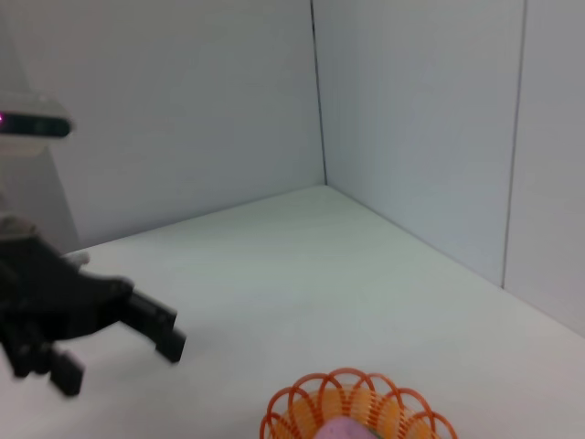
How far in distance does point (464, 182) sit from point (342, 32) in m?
0.283

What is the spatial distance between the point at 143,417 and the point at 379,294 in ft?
0.893

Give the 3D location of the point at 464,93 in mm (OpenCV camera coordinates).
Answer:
(168, -129, 564)

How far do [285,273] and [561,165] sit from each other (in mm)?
329

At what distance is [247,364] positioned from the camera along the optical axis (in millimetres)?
531

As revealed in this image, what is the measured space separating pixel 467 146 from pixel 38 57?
0.537 metres

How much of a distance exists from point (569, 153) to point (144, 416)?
0.425 metres

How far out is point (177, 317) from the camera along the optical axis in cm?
61.3

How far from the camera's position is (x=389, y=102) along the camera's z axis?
688 mm

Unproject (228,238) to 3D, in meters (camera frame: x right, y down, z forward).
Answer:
(-0.099, 0.025, 0.779)

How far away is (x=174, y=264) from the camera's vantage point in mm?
726

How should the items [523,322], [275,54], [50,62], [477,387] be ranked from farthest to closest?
[275,54]
[50,62]
[523,322]
[477,387]

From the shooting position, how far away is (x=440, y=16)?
1.853 ft

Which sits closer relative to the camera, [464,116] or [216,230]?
[464,116]

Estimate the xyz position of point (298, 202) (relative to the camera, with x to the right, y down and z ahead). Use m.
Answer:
(0.000, -0.029, 0.865)

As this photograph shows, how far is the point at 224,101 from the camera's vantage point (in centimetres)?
80.9

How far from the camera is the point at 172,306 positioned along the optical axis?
2.081 feet

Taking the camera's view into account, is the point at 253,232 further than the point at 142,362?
Yes

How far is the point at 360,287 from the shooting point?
0.628m

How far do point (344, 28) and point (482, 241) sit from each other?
338mm

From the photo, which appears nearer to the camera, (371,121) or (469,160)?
(469,160)

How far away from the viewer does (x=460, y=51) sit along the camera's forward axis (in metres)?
0.552

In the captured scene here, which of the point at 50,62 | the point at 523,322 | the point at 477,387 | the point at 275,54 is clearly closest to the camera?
the point at 477,387
